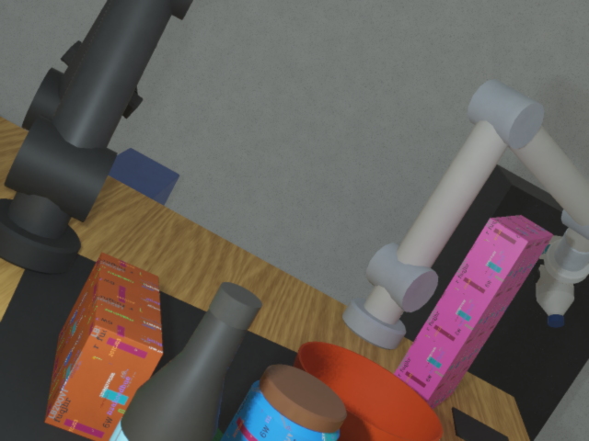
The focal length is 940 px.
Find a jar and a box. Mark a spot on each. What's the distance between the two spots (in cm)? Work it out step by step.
Jar: at (287, 409), depth ≈ 74.8 cm
Box: at (105, 349), depth ≈ 77.9 cm
Difference across the image ≈ 15.7 cm
Depth difference = 77.9 - 74.8 = 3.1 cm
Total distance = √(difference across the image² + depth difference²) = √(15.7² + 3.1²) = 16.0 cm
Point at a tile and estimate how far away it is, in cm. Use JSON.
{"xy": [474, 428], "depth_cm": 130.3}
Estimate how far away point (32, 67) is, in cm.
460.4
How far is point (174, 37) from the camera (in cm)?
439.7
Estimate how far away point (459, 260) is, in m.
3.277
